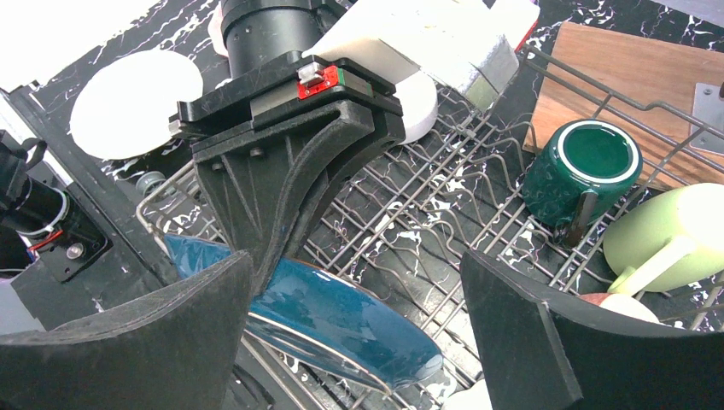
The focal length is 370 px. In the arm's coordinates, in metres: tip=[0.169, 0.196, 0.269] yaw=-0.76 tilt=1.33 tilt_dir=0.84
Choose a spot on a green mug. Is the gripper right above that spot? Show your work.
Green mug: pixel (584, 171)
Where the gripper would land: (369, 290)
Offset right in the picture ≈ 0.189 m
Offset up in the picture ≈ 0.125 m
Picture right, in the arm's axes = (cos(yaw), sin(yaw)) = (cos(-0.76), sin(-0.76)) = (0.725, -0.689)
Picture up, in the arm's axes = (-sin(yaw), cos(yaw)) = (0.689, 0.725)
Move = offset right · picture right + offset up · picture up = 0.189 · (0.725, -0.689) + 0.125 · (0.689, 0.725) = (0.223, -0.040) m
New position = tip + move = (0.169, 0.196) + (0.223, -0.040) = (0.392, 0.156) m
Length of the move = √(0.223² + (-0.040)²) = 0.227 m
Lined up (within 0.02 m)? 0.227 ≥ 0.02, so no
